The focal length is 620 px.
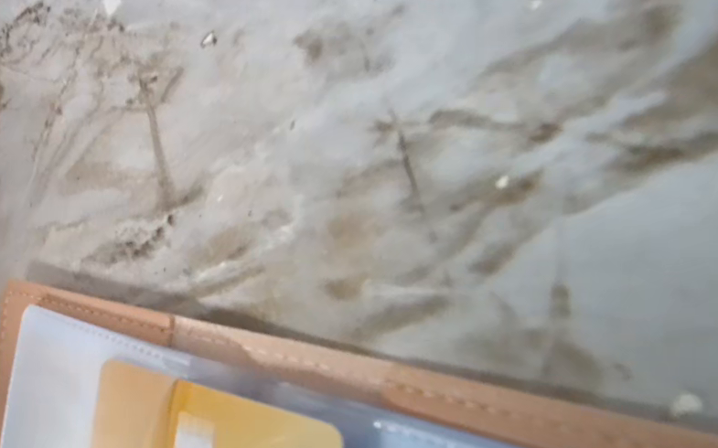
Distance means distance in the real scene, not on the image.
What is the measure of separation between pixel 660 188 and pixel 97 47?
12.3cm

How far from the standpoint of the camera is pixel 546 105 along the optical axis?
10.9 cm

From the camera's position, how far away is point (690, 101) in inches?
4.05

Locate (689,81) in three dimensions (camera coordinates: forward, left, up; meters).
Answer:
(0.104, -0.040, 0.016)

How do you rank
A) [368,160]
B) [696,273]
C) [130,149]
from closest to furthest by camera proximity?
[696,273] → [368,160] → [130,149]

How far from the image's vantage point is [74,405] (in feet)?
0.406

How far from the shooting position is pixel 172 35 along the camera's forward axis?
143 mm

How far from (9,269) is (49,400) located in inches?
1.82

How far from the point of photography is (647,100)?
0.105 metres

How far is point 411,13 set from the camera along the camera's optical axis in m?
0.121

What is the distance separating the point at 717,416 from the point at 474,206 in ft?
0.129

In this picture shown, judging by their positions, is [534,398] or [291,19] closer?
[534,398]

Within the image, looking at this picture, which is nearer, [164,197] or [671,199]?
[671,199]

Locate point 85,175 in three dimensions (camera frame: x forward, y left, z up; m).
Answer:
(0.147, 0.068, 0.013)

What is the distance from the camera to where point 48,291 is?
0.469ft

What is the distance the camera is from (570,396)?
100 millimetres

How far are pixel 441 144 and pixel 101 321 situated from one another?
7.8cm

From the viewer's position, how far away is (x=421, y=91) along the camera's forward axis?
11.7cm

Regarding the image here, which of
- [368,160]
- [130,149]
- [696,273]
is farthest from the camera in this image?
[130,149]

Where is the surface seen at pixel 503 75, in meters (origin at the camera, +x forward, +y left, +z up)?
(0.113, -0.020, 0.021)

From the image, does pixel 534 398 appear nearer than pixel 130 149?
Yes
